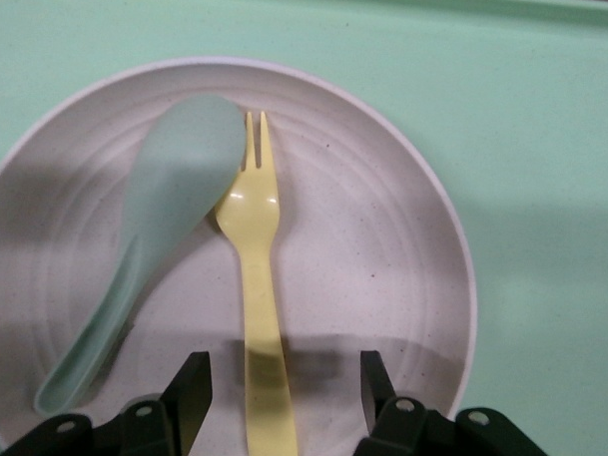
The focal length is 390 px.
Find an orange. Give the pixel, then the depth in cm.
Not visible
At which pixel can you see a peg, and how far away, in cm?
Not in frame
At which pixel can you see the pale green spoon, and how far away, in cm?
(160, 245), 14.3cm
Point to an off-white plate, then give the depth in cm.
(388, 255), 16.7cm
